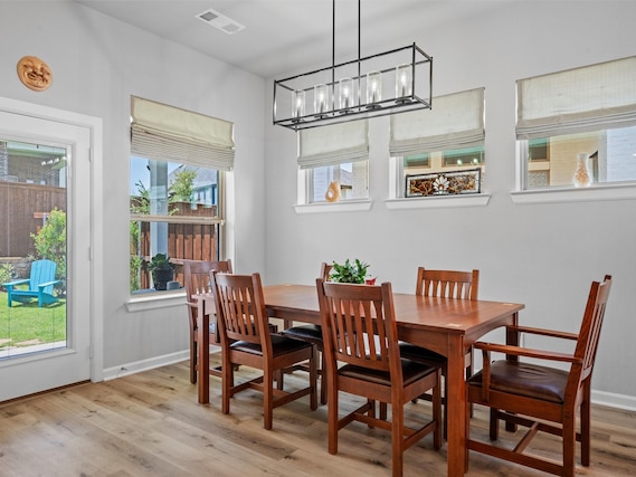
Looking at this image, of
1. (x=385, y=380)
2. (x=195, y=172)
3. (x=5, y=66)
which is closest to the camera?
(x=385, y=380)

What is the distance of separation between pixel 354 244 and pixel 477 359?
1538 millimetres

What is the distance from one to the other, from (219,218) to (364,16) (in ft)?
7.98

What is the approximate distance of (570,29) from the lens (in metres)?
3.41

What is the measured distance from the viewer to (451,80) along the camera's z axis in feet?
13.0

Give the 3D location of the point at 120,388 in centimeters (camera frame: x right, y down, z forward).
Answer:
(-155, 117, 356)

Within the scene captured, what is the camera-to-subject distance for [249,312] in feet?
9.38

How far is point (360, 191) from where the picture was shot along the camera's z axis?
461 centimetres

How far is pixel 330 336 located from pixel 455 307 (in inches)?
31.7

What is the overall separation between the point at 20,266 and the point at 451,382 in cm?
301

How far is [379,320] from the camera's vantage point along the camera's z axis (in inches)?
87.8

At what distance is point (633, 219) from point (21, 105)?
4363mm

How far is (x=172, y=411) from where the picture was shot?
121 inches

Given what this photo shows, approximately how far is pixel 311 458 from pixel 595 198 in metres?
2.64

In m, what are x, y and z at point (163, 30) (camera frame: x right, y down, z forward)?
(-1.38, -1.86, 4.07)

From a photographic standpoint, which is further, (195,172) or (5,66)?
(195,172)

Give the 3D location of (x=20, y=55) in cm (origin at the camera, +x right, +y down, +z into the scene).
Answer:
(-213, -131, 325)

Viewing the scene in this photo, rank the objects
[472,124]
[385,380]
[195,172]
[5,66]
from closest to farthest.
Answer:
[385,380]
[5,66]
[472,124]
[195,172]

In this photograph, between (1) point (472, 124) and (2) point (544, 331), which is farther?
(1) point (472, 124)

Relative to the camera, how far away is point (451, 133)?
13.0 feet

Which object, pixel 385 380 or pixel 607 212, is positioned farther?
pixel 607 212

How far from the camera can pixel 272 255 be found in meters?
5.24

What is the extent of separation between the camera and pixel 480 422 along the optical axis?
2918mm
